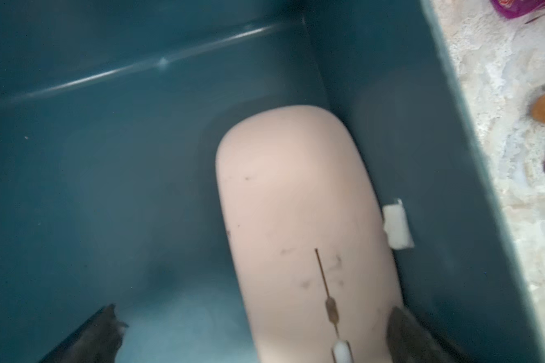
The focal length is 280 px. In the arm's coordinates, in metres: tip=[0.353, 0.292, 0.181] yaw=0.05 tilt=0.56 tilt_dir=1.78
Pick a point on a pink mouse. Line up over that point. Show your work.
Pink mouse: at (305, 252)
Going straight down, the gripper lands at: (262, 316)
Gap right in the image ≈ 0.015 m
Gap up in the image ≈ 0.021 m
Image right, in the arm's axes = (cos(yaw), sin(yaw)) = (cos(0.05), sin(0.05)) = (0.999, 0.050)
Image up, in the arm's axes = (-sin(yaw), cos(yaw)) = (-0.050, 0.999)
Move = gap right × image right + gap up × image up = 0.015 × (0.999, 0.050) + 0.021 × (-0.050, 0.999) = (0.014, 0.022) m
New position = tip + move = (0.353, 0.292) + (0.014, 0.022) = (0.367, 0.314) m
Distance to move = √(0.014² + 0.022²) = 0.026 m
Lined up to begin with (within 0.02 m)? 0.026 ≥ 0.02, so no
